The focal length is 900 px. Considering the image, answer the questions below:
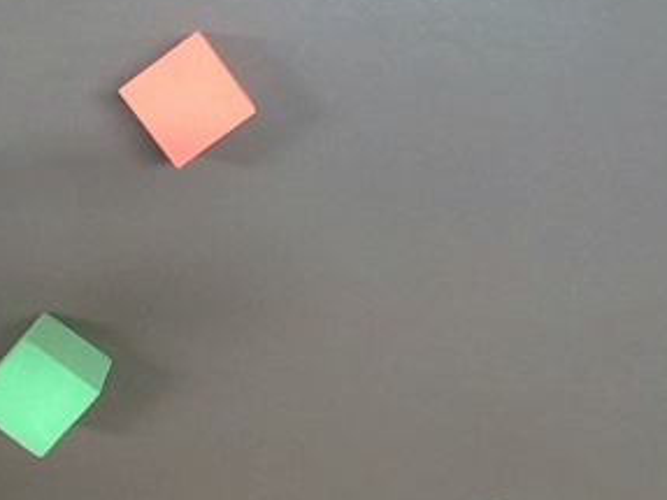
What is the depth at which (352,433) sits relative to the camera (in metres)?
0.66

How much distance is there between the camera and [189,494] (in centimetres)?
65.7

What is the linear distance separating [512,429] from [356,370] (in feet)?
0.40

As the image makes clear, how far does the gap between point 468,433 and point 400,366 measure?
0.236 ft

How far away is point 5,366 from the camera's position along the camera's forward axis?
55.6 centimetres

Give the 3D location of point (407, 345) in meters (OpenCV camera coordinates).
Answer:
(0.051, 0.066, 0.644)

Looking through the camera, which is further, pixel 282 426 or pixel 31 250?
pixel 282 426

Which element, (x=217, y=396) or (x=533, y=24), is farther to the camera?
(x=217, y=396)

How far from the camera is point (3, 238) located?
597 millimetres

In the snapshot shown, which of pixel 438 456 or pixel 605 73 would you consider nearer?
pixel 605 73

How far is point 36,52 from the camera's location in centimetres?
57.0

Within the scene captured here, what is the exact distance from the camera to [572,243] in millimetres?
637

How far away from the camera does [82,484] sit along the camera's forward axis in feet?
2.12

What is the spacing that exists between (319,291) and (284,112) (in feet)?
0.41

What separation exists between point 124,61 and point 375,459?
33.2 cm

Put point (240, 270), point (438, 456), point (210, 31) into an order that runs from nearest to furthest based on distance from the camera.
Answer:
point (210, 31), point (240, 270), point (438, 456)

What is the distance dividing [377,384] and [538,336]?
0.386 feet

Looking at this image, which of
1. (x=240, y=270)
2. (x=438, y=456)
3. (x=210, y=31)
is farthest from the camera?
(x=438, y=456)

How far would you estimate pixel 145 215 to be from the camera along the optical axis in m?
0.60

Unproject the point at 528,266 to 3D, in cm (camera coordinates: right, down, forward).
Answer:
(13.3, 1.0, 63.8)

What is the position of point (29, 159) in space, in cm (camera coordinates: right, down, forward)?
(-20.5, -6.1, 58.6)

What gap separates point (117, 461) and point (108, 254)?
15.3cm

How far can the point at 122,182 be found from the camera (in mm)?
596
